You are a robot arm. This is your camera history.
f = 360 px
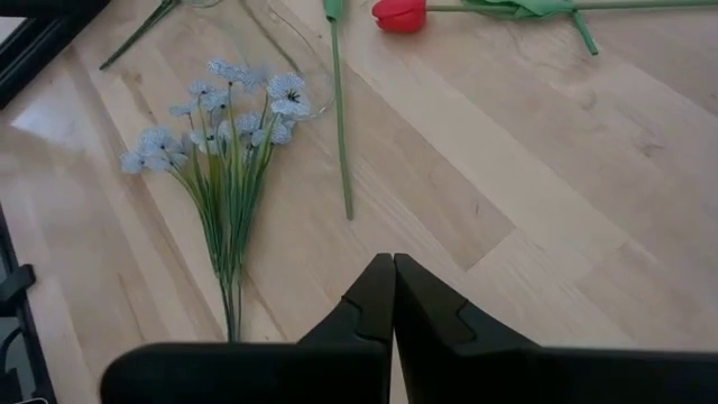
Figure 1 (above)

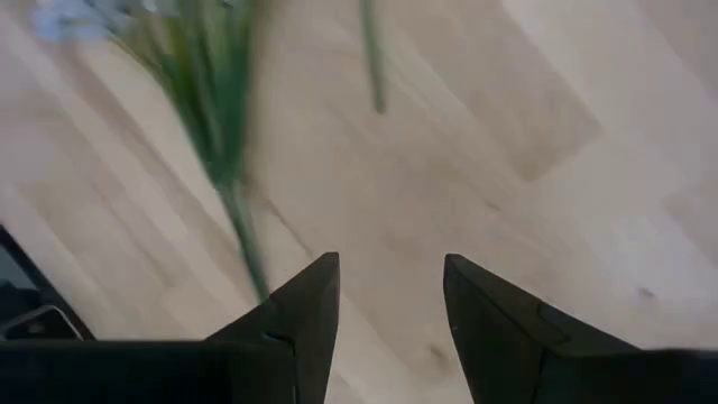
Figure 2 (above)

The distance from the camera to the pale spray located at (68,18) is 10.6 in.
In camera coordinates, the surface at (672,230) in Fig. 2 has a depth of 7.9 in.
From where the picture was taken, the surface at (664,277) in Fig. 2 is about 8.1 in away.
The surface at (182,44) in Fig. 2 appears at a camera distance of 9.5 in.
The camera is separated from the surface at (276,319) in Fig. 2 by 2.6 in.
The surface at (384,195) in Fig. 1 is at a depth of 11.7 in.
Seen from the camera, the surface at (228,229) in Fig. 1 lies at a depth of 12.8 in.
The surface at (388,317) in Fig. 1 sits 2.7 in from the camera.
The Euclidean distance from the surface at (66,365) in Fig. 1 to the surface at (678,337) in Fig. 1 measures 19.8 in.
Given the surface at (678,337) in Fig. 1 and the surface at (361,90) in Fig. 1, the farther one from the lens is the surface at (361,90) in Fig. 1.
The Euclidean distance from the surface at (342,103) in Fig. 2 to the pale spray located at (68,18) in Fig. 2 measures 8.8 in.
